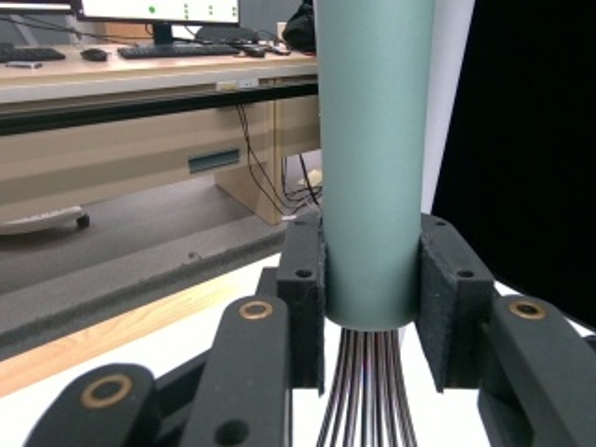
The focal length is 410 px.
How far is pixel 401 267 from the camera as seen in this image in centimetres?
9.0

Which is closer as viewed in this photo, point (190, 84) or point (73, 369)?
point (73, 369)

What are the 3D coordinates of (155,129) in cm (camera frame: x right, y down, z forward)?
(-49.4, -32.8, 144.3)

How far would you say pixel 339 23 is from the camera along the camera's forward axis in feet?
0.26

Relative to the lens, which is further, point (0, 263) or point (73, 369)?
point (0, 263)

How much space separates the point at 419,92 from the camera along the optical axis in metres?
0.08

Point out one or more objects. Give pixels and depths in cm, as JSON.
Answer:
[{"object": "keyboard", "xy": [181, 49], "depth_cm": 157.6}, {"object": "teal handle", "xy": [375, 159], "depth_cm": 8.3}]

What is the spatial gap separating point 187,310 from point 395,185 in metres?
0.50

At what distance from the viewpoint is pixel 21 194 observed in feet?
4.24

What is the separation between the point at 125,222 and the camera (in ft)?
6.32

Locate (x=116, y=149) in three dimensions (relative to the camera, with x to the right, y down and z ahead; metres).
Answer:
(-0.607, -0.247, 1.396)

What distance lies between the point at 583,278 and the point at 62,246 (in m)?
1.83

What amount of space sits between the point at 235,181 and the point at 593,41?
1.69 meters

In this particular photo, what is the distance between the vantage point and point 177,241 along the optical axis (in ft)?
5.90

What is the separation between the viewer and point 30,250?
5.667 feet

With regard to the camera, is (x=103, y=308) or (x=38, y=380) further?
(x=103, y=308)

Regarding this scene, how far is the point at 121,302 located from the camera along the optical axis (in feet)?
4.82

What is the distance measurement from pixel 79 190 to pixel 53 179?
8.2 cm
